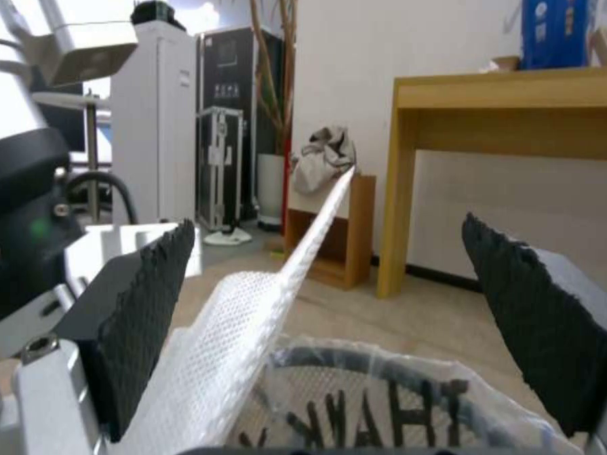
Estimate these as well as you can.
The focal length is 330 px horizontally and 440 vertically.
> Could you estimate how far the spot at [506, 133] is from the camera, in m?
1.61
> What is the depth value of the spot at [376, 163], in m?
2.03
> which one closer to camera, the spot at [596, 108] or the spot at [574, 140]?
spot at [596, 108]
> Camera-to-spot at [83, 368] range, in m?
0.07
